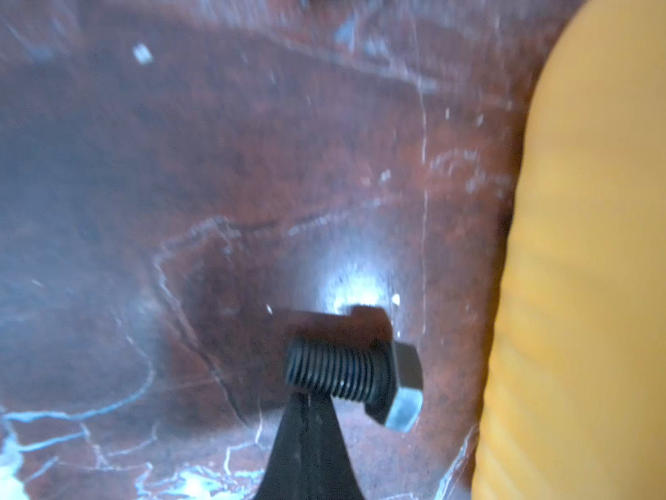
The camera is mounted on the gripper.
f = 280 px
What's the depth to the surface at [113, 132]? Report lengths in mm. 65 millimeters
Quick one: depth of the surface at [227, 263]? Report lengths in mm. 81 millimeters
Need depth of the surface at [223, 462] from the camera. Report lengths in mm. 100 millimeters
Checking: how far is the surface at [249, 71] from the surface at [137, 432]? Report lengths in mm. 110 millimeters
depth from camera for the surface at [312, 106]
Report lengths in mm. 76 millimeters
